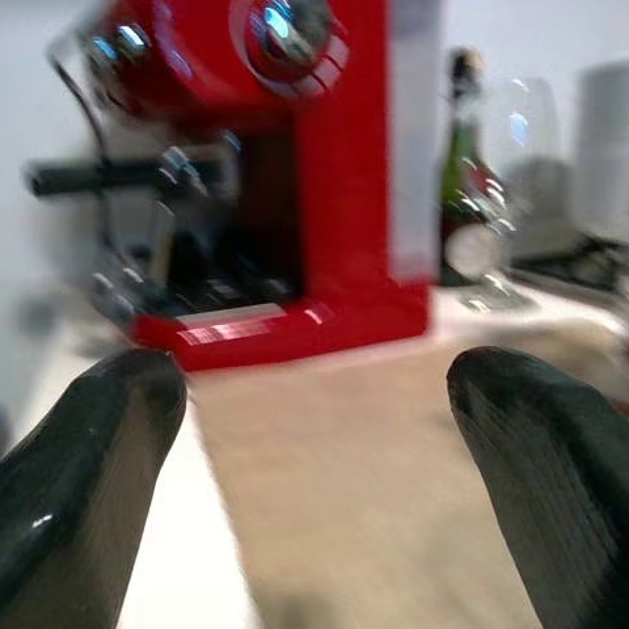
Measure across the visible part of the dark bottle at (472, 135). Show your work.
Real size ≈ 22.6 cm
Opposite edges: (471, 284), (474, 52)
Size in pixels = √((474 - 471)² + (284 - 52)²) = 232 px
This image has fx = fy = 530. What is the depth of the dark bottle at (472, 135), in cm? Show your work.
Depth = focal length · real size / size in pixels = 530 · 22.6 / 232 = 51.6 cm
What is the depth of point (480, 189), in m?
0.493
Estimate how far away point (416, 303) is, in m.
0.419
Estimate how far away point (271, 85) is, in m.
0.341
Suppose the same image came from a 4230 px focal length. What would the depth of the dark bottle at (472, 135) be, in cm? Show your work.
Depth = focal length · real size / size in pixels = 4230 · 22.6 / 232 = 412.1 cm
